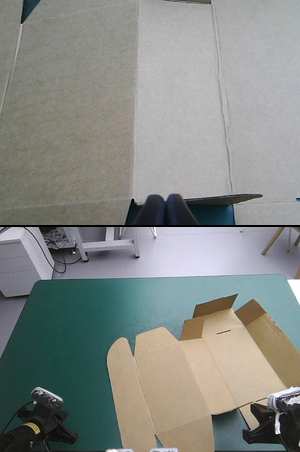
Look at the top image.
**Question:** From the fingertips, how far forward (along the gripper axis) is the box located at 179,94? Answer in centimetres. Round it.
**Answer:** around 26 centimetres

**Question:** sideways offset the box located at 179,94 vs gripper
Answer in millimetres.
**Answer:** right 21 millimetres

